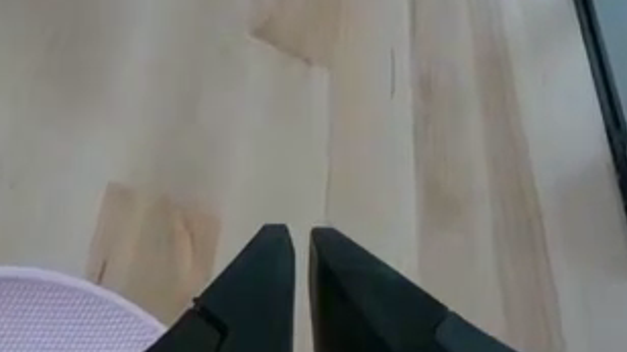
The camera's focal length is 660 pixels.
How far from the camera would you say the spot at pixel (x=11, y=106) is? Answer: Depth: 8.6 inches.
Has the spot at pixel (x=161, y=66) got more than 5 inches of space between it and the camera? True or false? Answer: True
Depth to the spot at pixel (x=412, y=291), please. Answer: I'd say 3.2 inches.
